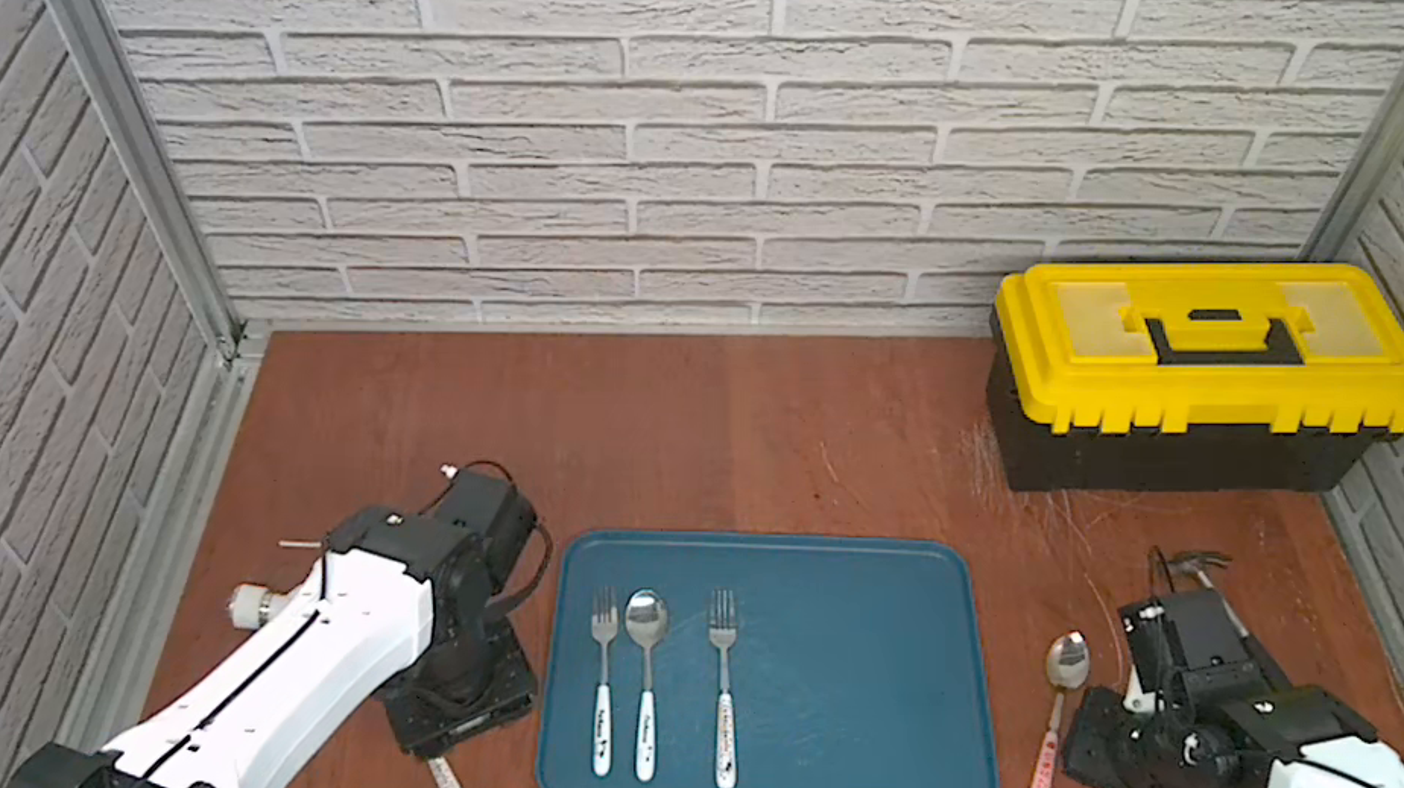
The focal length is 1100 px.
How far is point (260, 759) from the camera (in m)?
0.479
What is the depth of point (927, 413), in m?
1.166
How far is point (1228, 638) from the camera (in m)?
0.685
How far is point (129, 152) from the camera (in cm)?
105.1
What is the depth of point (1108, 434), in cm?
98.5
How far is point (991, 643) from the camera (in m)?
0.987
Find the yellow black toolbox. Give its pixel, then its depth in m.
(1111, 375), 0.972 m
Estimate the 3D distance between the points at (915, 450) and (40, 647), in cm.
82.7
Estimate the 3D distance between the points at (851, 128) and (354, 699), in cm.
74.4
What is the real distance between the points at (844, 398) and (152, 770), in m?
0.838
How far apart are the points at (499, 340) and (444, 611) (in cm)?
63.6
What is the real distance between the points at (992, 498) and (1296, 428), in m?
0.274
